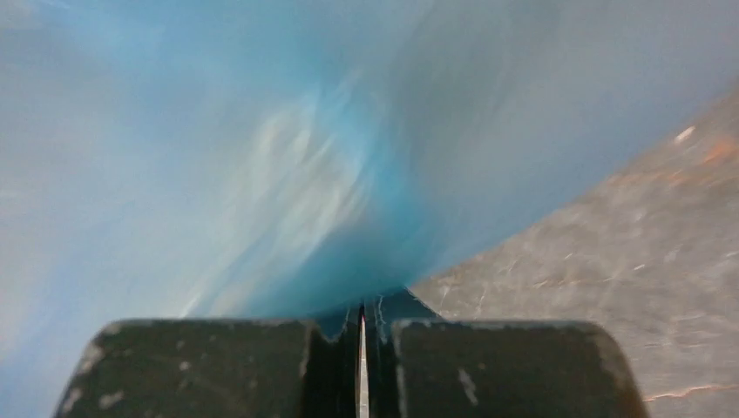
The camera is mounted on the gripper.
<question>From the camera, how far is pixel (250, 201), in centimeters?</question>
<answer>About 19.9 cm.</answer>
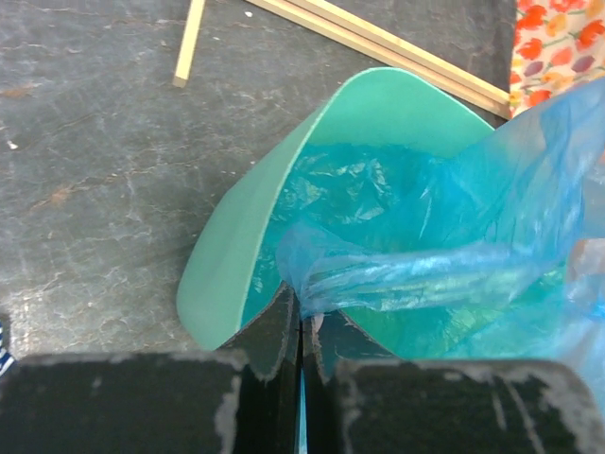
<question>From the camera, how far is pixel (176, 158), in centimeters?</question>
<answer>About 42.6 cm.</answer>
